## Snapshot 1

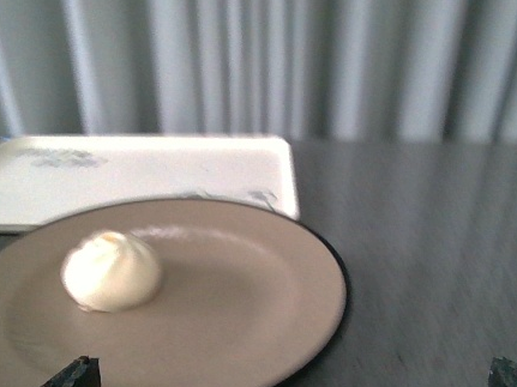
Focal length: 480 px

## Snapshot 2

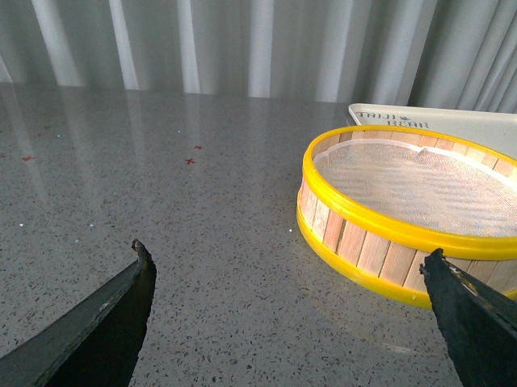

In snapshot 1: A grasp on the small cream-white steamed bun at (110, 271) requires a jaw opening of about 5.6 cm.
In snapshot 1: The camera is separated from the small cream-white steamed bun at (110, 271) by 27.4 cm.
